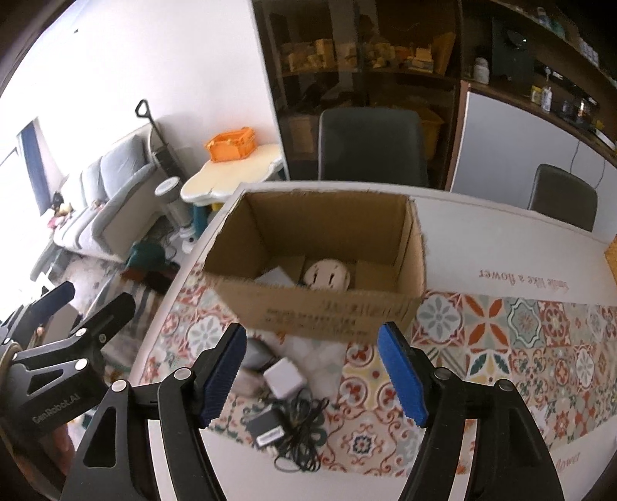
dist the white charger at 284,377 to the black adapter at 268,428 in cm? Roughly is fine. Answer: The black adapter at 268,428 lies at a distance from the white charger at 284,377 of about 7 cm.
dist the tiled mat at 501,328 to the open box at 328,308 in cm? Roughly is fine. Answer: The open box at 328,308 lies at a distance from the tiled mat at 501,328 of about 30 cm.
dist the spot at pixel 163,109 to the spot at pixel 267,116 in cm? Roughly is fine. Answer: The spot at pixel 267,116 lies at a distance from the spot at pixel 163,109 of about 90 cm.
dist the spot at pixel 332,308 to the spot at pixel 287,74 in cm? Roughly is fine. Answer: The spot at pixel 287,74 lies at a distance from the spot at pixel 332,308 of about 107 cm.
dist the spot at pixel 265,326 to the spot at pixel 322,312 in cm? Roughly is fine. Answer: The spot at pixel 322,312 lies at a distance from the spot at pixel 265,326 of about 12 cm.
